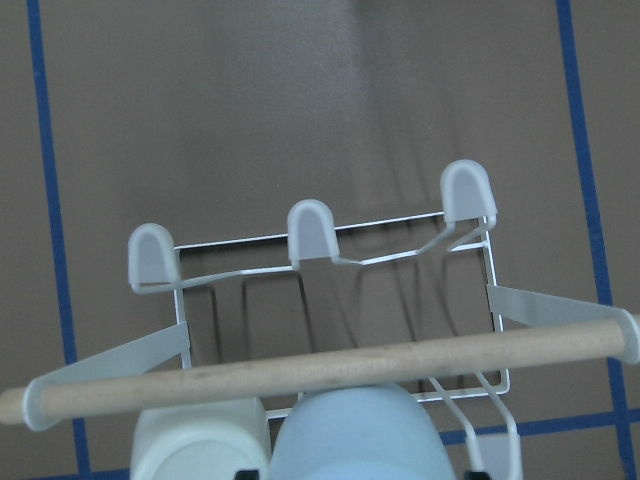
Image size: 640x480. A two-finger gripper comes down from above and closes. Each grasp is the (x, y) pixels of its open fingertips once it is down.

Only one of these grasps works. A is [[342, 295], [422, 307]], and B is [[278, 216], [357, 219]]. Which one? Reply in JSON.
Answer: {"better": "B", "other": "misses"}

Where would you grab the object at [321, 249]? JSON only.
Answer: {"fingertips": [[273, 234], [364, 234]]}

